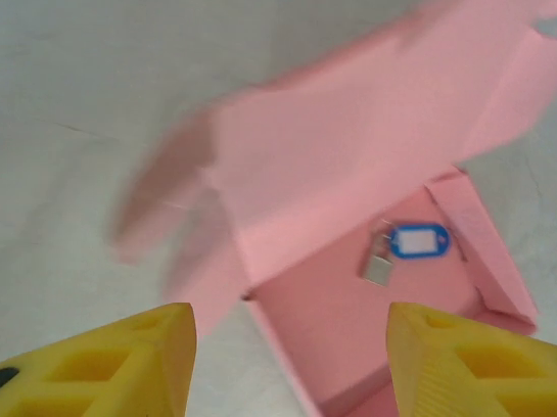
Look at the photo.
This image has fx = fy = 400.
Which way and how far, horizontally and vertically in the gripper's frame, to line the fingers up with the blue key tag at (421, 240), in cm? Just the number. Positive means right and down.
(9.0, 8.8)
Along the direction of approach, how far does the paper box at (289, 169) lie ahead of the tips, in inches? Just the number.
2.3
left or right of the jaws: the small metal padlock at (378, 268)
right
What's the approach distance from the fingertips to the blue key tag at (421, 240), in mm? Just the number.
155
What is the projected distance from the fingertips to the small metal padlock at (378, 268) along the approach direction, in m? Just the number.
0.142
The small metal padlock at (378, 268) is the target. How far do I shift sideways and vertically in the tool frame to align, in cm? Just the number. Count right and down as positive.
(6.0, 10.0)
